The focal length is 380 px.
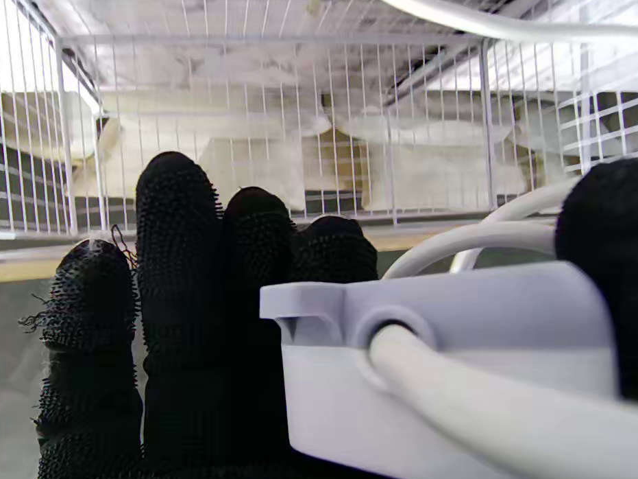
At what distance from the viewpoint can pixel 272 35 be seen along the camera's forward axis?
1.047ft

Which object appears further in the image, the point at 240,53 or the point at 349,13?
the point at 240,53

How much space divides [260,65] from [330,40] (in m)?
0.089

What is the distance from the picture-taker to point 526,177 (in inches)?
36.00

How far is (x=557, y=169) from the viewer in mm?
953

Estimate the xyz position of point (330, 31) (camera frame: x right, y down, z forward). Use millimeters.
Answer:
(9, -176, 321)

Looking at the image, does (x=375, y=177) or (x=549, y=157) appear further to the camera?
(x=549, y=157)

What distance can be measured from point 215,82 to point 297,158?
1.149 feet

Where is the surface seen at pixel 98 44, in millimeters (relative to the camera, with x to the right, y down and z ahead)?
(-189, -167, 305)

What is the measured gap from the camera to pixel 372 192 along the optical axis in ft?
2.639

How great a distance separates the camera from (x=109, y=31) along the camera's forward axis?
287mm

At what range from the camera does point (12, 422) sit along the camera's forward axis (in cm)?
59.2

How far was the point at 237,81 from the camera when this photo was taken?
42.3 centimetres

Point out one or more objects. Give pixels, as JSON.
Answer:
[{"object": "strip", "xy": [447, 363]}]

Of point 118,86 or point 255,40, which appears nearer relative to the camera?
point 255,40

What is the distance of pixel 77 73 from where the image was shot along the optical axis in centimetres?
34.2

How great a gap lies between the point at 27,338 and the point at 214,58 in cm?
59.2

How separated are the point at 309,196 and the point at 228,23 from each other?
479 millimetres
